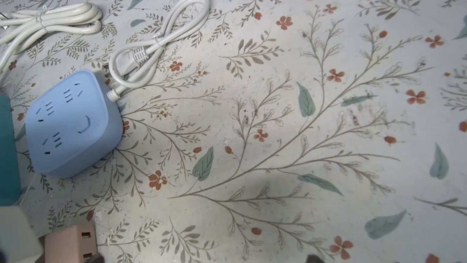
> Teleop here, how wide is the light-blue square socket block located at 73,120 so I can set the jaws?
roughly 10.1 centimetres
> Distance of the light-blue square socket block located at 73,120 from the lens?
Approximately 21.8 centimetres.
